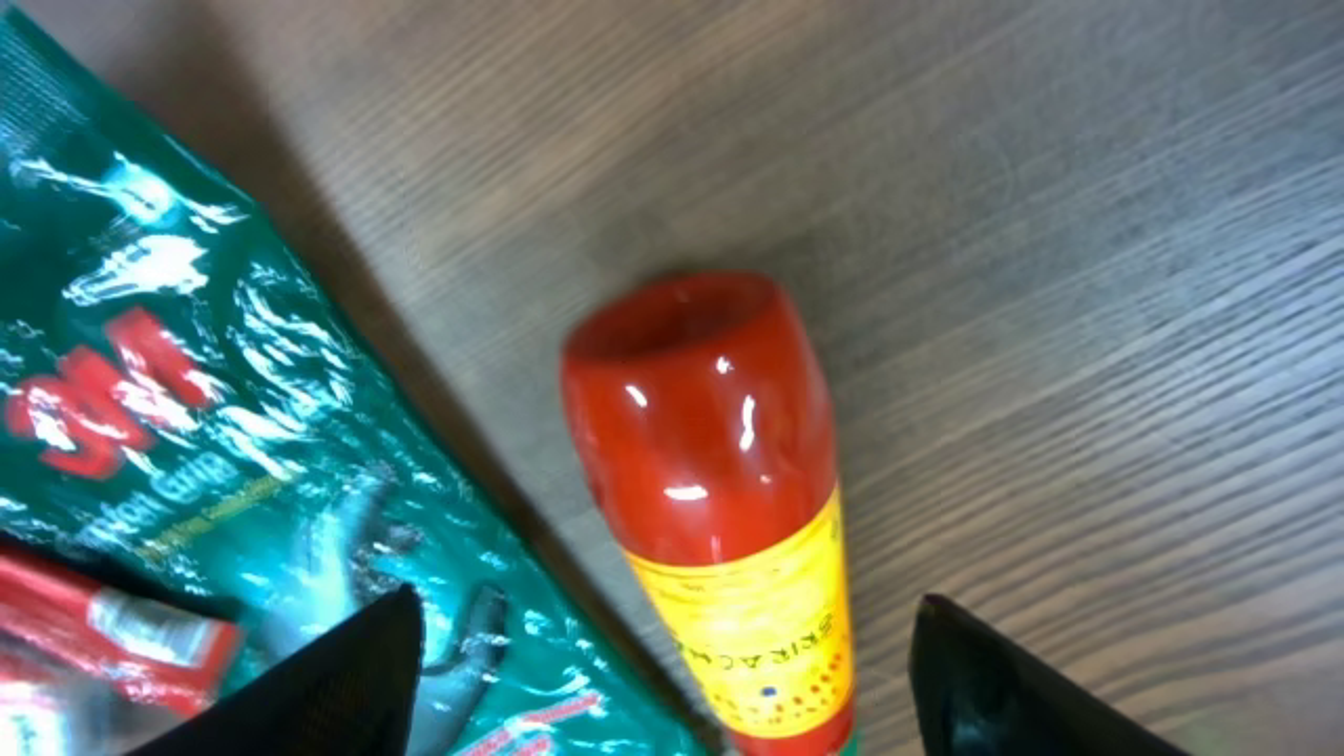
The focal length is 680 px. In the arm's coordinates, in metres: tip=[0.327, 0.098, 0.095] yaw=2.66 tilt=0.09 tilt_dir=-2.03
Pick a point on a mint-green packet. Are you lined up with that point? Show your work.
Mint-green packet: pixel (221, 458)
Spot straight below the gripper: (666, 463)
Gap right in the picture ≈ -0.127 m
Gap up in the picture ≈ -0.023 m
Picture right, in the arm's axes = (cos(yaw), sin(yaw)) = (cos(2.66), sin(2.66)) = (-0.886, 0.463)
Picture up, in the arm's axes = (-sin(yaw), cos(yaw)) = (-0.463, -0.886)
Move = gap right · picture right + gap up · picture up = -0.127 · (-0.886, 0.463) + (-0.023) · (-0.463, -0.886) = (0.123, -0.038) m
New position = tip + move = (0.327, 0.098) + (0.123, -0.038) = (0.450, 0.060) m
Distance to move = √(0.123² + (-0.038)²) = 0.129 m
Lined up (within 0.02 m)? 0.129 ≥ 0.02, so no
